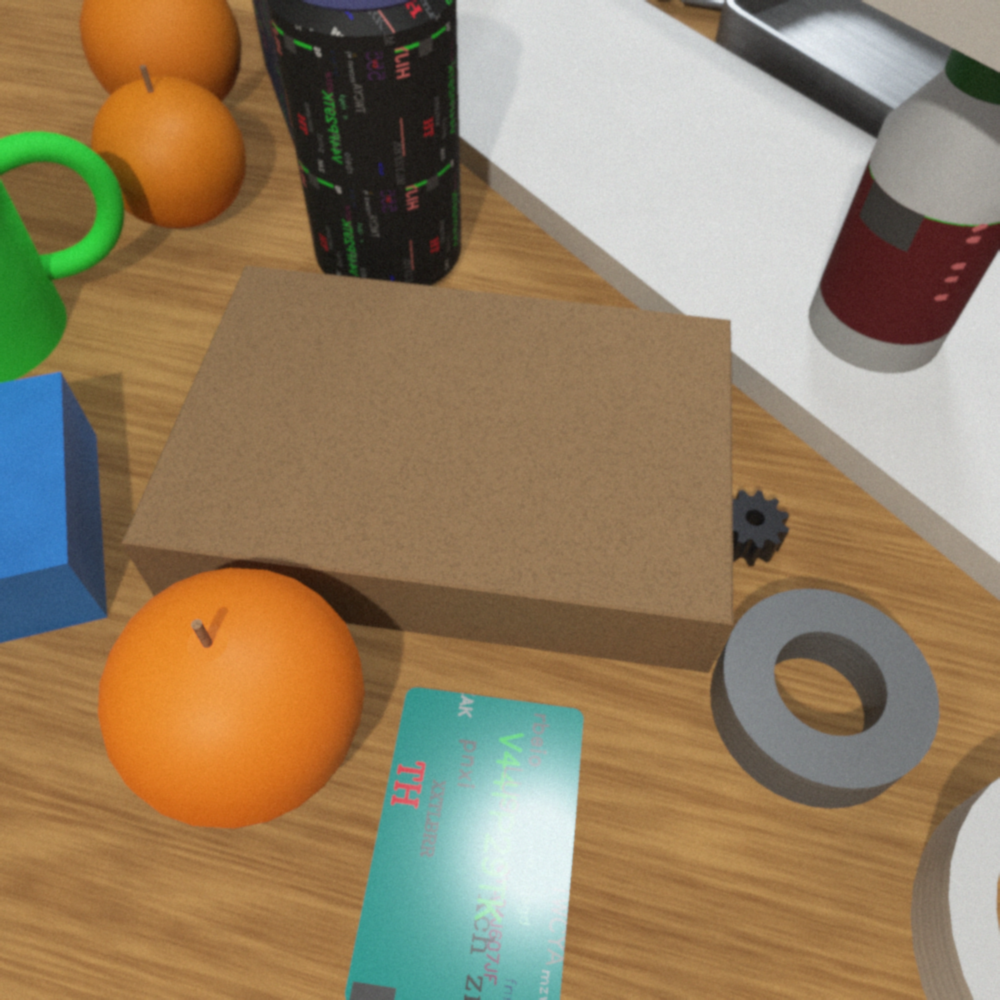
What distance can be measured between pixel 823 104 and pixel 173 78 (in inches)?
11.88

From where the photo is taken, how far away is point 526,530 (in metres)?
0.268

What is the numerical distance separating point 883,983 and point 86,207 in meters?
0.415

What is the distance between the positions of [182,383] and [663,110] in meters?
0.257

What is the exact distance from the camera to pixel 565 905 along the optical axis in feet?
0.790

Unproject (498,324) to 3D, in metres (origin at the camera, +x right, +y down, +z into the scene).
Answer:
(-0.001, -0.061, 0.316)

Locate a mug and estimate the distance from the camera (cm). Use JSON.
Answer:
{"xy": [32, 273], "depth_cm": 33.2}

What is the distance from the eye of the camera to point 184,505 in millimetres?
271

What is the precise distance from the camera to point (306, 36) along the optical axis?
281mm

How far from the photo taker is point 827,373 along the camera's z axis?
334 millimetres

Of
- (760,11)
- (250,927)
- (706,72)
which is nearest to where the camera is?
(250,927)

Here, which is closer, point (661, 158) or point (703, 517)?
point (703, 517)

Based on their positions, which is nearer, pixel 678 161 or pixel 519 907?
pixel 519 907

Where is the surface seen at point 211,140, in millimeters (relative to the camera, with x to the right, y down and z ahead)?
(-115, -143, 359)

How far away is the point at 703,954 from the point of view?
235 millimetres

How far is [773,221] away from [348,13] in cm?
19.6

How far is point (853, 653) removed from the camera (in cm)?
27.0

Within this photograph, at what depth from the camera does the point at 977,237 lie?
0.283 meters
